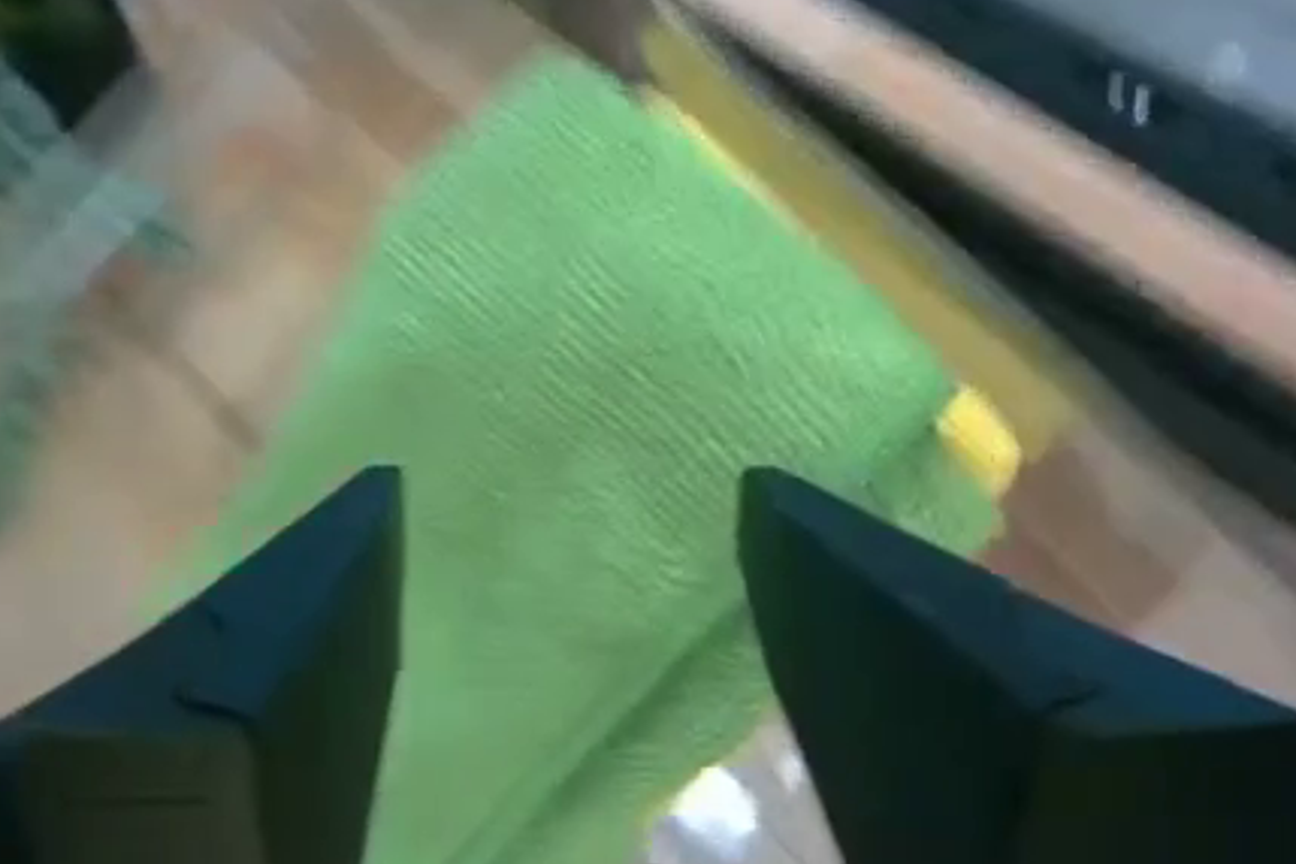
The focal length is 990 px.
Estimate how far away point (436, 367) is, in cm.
16.5
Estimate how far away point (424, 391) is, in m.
0.165
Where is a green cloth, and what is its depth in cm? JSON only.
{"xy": [605, 342], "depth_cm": 15.6}
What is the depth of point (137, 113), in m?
0.305
